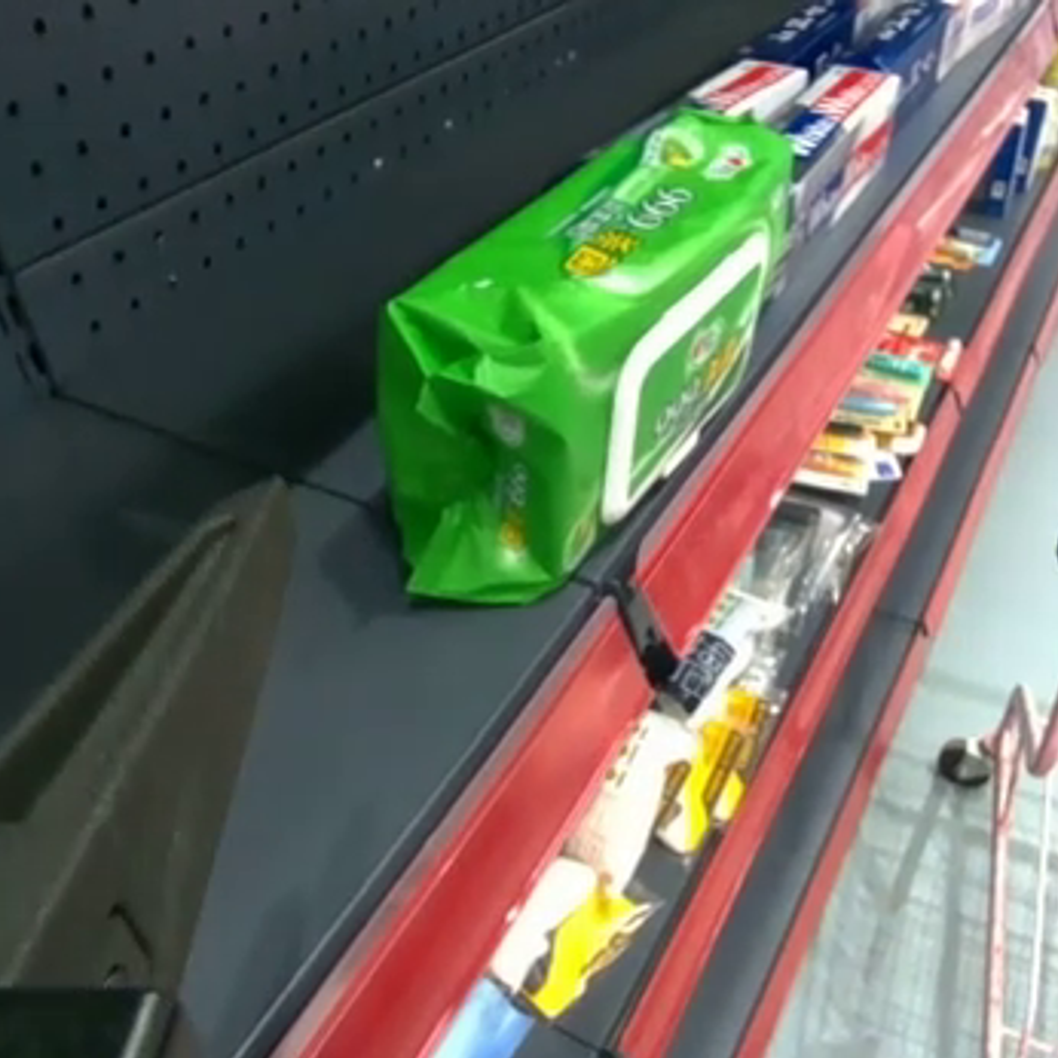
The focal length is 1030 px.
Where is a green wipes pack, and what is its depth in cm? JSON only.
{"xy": [597, 337], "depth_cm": 29.8}
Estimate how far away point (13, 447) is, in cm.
42.7
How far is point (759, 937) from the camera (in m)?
1.09
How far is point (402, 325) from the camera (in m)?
0.29
